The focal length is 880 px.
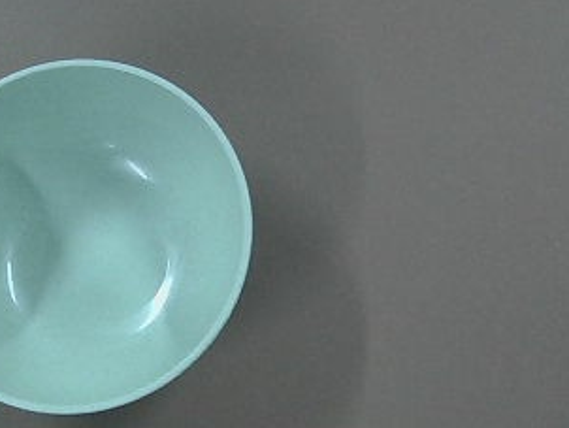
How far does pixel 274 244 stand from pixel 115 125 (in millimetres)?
82

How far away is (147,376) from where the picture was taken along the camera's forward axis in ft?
1.048

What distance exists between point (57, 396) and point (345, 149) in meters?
0.160

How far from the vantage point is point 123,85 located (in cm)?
33.9

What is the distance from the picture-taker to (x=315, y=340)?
362 mm

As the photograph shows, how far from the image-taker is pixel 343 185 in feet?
1.242

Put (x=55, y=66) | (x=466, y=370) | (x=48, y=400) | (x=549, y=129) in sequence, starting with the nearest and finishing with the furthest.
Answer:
(x=48, y=400) < (x=55, y=66) < (x=466, y=370) < (x=549, y=129)

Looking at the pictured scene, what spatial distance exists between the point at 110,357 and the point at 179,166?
0.082 meters

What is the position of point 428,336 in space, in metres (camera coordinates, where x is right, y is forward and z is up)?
(0.059, 0.361, -0.050)

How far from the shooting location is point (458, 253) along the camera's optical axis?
37.0 centimetres

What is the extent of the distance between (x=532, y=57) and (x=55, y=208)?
0.213 m

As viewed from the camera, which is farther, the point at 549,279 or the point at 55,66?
the point at 549,279

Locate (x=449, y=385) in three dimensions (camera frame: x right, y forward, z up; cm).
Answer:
(6.6, 35.6, -6.9)

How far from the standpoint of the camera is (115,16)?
40.3cm

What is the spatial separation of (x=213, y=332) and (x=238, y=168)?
0.199ft

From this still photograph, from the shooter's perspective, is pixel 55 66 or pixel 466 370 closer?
pixel 55 66

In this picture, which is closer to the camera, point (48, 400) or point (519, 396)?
point (48, 400)

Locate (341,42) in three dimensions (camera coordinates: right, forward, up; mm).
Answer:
(25, 395, 75)

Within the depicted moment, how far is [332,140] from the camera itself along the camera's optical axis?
0.384 metres

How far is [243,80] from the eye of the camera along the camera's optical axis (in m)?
0.392

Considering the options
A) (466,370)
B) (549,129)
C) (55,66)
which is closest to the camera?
(55,66)

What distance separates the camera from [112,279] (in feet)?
1.195

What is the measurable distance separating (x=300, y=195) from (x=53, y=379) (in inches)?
5.09
